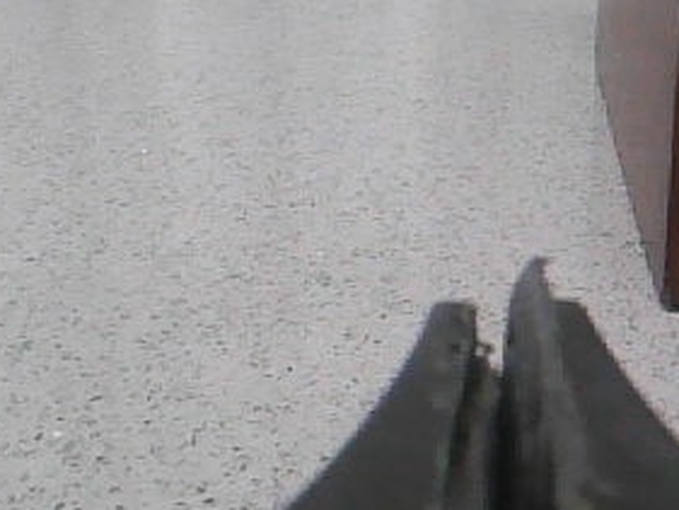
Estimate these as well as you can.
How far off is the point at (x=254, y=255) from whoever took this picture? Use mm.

396mm

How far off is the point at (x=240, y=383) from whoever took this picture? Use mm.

324mm

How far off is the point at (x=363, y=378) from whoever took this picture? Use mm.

323mm

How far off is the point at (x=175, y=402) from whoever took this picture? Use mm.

318mm

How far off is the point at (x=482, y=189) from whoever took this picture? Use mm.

436mm

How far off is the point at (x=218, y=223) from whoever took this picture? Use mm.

419mm

